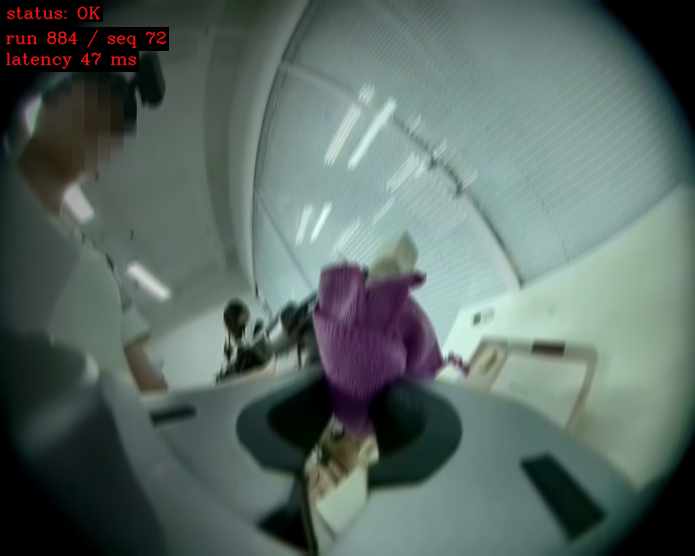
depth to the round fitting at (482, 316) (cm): 36
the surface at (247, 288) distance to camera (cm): 363
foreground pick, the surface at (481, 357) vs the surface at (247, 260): surface at (481, 357)
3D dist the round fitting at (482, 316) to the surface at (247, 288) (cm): 431
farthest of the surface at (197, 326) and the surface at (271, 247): surface at (197, 326)
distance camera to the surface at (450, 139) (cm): 32
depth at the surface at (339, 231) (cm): 78
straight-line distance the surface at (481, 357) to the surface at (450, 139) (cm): 54
